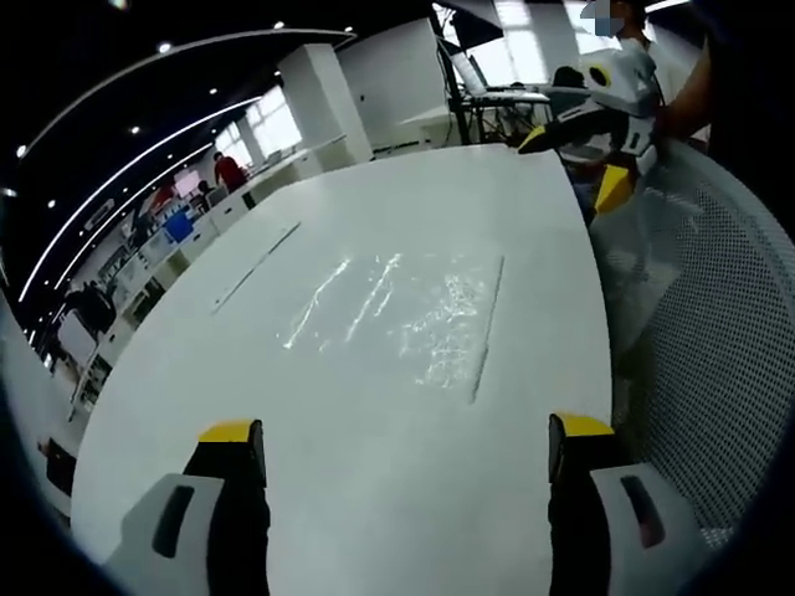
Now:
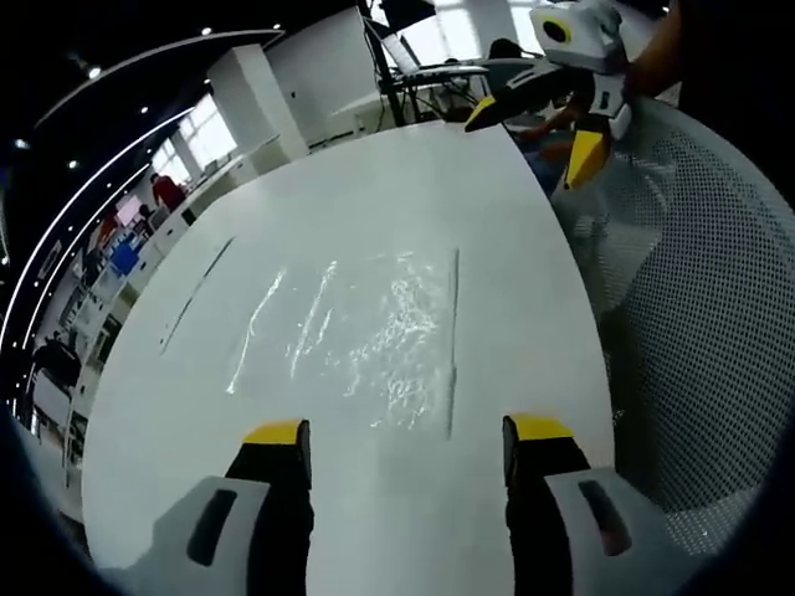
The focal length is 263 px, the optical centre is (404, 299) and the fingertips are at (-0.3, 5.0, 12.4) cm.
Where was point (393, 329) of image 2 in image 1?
[442, 312]
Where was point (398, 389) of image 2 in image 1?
[439, 356]
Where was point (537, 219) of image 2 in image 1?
[574, 242]
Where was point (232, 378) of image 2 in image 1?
[291, 336]
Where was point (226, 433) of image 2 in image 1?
[272, 384]
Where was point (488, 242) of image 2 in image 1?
[529, 255]
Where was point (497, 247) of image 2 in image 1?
[536, 260]
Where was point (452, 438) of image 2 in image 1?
[477, 400]
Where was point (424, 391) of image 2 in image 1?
[460, 360]
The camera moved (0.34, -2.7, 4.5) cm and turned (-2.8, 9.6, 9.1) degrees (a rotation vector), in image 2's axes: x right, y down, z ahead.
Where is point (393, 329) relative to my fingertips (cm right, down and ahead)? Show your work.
Match in image 1: (442, 312)
Lens distortion: small
Without the rotation = (442, 312) rotated by (2.8, -9.6, -9.1) degrees = (398, 296)
Disparity in y = 296 − 329 = -33 px
Pixels from centre = 296 − 299 = -3 px
Depth = (focal length × move down − pixels from centre × move ahead) / disparity = (263 × (-2.7) − (-3) × 4.5) / (-33) = (-710.1 − (-13.5)) / (-33) = -696.6 / (-33) = 21.1 cm
Right of the camera = (x − centre x) × depth / focal length = (393 − 404) × 21.1 / 263 = -0.9 cm
Down from the camera = (y − centre y) × depth / focal length = (329 − 299) × 21.1 / 263 = 2.4 cm
Offset = (right, down, depth) − fingertips = (-0.9, 2.4, 21.1) − (-0.3, 5.0, 12.4) = (-0.6, -2.6, 8.7) cm
Would closing now pinch that exact spot? no
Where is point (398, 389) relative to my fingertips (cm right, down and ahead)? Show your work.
Match in image 1: (439, 356)
Lens distortion: small
Without the rotation = (439, 356) rotated by (2.8, -9.6, -9.1) degrees = (402, 340)
Disparity in y = 340 − 389 = -49 px
Pixels from centre = 340 − 299 = 41 px
Depth = (focal length × move down − pixels from centre × move ahead) / disparity = (263 × (-2.7) − 41 × 4.5) / (-49) = (-710.1 − 184.5) / (-49) = -894.6 / (-49) = 18.3 cm
Right of the camera ≈ -0.4 cm
Down from the camera ≈ 6.5 cm
Offset = (right, down, depth) − fingertips = (-0.4, 6.5, 18.3) − (-0.3, 5.0, 12.4) = (-0.1, 1.5, 5.9) cm
Would closing now pinch that exact spot? no
